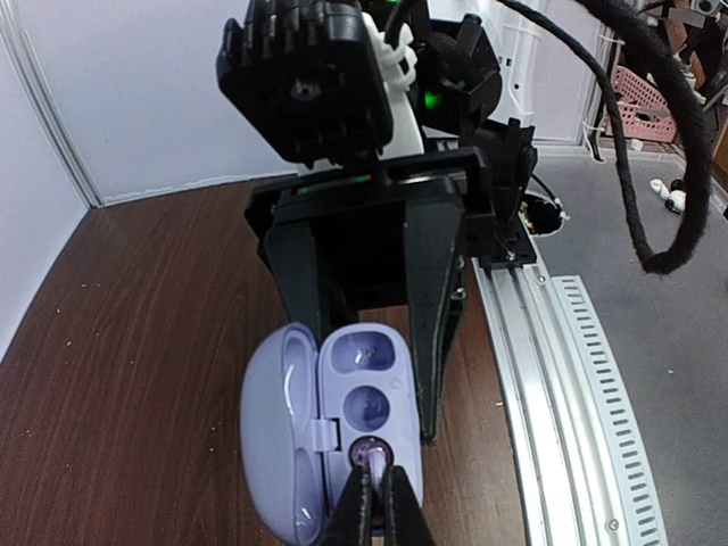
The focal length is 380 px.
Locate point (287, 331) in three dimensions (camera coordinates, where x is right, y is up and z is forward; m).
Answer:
(-0.022, -0.012, 0.095)

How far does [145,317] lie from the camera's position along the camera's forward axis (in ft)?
1.412

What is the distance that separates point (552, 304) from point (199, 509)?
0.412 m

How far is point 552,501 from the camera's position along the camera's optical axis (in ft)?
0.856

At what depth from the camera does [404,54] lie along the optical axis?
11.0 centimetres

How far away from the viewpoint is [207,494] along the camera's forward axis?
0.287m

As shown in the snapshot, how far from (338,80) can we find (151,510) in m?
0.380

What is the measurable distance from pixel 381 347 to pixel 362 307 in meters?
0.073

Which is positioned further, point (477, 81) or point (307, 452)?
point (477, 81)

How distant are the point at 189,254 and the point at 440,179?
46.9 centimetres

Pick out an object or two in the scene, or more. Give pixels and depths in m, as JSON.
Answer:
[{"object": "lilac charging case", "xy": [366, 377], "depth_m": 0.103}, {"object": "aluminium rail", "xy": [546, 377], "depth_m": 0.340}]

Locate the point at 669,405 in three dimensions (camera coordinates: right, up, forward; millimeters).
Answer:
(300, -123, 296)

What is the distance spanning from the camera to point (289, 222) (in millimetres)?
138

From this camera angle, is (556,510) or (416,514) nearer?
(416,514)

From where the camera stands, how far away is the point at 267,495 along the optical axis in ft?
0.267

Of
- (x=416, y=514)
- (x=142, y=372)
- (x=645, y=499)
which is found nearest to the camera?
(x=416, y=514)

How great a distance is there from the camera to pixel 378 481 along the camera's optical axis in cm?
9.1

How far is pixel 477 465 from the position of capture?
0.961 feet
